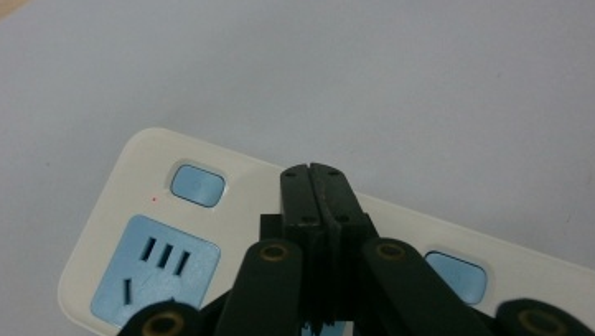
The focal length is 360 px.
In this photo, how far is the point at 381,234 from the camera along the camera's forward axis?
0.367 feet

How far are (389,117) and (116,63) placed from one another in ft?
0.44

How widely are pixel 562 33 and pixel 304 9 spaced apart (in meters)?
0.12

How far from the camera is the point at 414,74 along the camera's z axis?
0.527 ft

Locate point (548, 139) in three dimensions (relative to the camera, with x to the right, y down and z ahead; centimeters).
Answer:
(10.1, -1.2, 14.8)

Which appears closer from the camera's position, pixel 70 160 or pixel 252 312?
pixel 252 312

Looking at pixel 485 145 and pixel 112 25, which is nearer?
pixel 485 145

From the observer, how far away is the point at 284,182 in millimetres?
113

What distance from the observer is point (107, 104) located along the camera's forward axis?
0.545 feet

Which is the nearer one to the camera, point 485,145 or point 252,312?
point 252,312

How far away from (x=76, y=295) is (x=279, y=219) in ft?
0.25

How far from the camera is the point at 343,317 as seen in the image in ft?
0.27

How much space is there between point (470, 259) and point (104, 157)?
0.496 feet

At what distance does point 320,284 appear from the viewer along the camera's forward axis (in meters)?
0.08

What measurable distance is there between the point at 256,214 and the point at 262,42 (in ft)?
0.31

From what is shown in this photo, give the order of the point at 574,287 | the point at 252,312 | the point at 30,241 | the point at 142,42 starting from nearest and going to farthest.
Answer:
1. the point at 252,312
2. the point at 574,287
3. the point at 30,241
4. the point at 142,42

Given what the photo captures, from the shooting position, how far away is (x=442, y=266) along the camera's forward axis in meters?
0.11

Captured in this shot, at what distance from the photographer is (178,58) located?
17.1 centimetres

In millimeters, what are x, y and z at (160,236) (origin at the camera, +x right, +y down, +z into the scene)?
(-45, 22, 115)

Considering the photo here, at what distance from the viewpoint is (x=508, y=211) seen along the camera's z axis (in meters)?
0.14

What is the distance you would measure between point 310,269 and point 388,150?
85mm

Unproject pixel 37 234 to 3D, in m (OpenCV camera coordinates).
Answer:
(-0.114, 0.029, 0.149)

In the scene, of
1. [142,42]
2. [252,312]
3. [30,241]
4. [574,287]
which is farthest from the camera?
[142,42]
